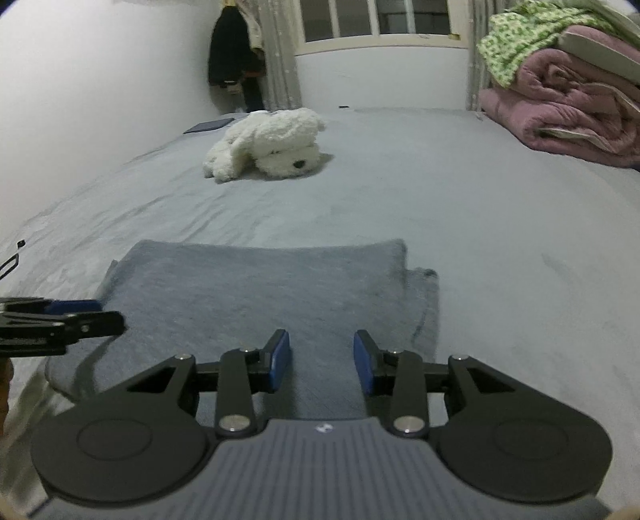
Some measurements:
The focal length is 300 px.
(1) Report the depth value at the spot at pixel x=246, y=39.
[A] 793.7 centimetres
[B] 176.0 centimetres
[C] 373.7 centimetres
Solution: [B] 176.0 centimetres
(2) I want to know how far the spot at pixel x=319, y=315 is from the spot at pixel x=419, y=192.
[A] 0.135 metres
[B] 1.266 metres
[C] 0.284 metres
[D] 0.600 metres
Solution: [C] 0.284 metres
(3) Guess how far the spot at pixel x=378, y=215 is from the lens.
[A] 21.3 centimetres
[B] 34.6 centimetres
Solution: [B] 34.6 centimetres
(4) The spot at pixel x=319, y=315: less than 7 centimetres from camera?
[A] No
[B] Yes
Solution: [A] No
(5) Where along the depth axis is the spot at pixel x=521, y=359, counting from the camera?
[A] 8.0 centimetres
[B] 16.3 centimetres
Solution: [B] 16.3 centimetres
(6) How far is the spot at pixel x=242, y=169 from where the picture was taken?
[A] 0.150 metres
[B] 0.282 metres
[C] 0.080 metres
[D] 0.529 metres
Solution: [D] 0.529 metres
